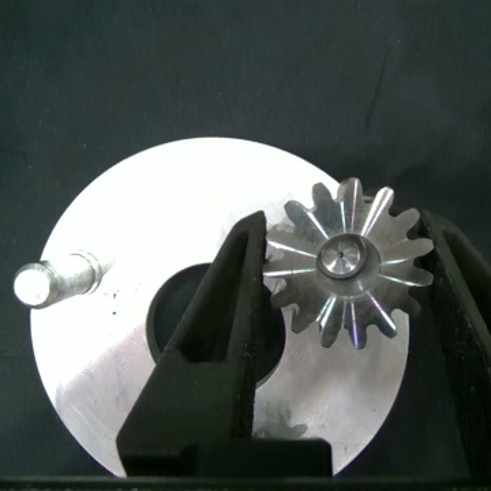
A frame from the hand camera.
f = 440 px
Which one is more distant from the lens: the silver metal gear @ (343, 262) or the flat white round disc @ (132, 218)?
flat white round disc

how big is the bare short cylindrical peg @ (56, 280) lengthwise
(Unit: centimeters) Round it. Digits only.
3

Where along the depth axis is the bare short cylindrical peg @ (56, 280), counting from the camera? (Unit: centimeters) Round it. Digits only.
13

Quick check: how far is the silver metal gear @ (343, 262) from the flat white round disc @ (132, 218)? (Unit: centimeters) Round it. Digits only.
8

